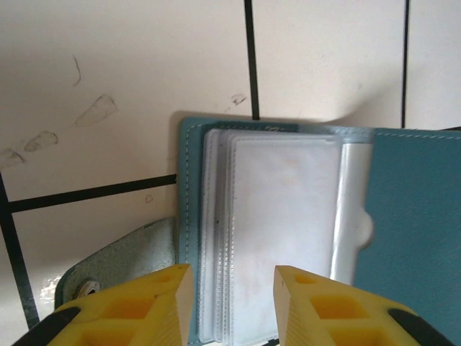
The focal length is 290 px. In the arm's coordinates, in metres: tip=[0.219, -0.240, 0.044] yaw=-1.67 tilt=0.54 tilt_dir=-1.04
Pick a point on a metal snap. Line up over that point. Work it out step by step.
Metal snap: pixel (88, 287)
Spot straight below the gripper: (200, 244)
Gap right in the picture ≈ -0.044 m
Gap up in the picture ≈ -0.006 m
Picture right, in the arm's axes = (cos(yaw), sin(yaw)) = (cos(-1.67), sin(-1.67)) = (-0.099, -0.995)
Picture up, in the arm's axes = (-sin(yaw), cos(yaw)) = (0.995, -0.099)
Move = gap right · picture right + gap up · picture up = -0.044 · (-0.099, -0.995) + (-0.006) · (0.995, -0.099) = (-0.002, 0.044) m
New position = tip + move = (0.219, -0.240) + (-0.002, 0.044) = (0.217, -0.196) m
Length of the move = √((-0.002)² + 0.044²) = 0.044 m
Already lined up (within 0.02 m)? 0.044 ≥ 0.02, so no
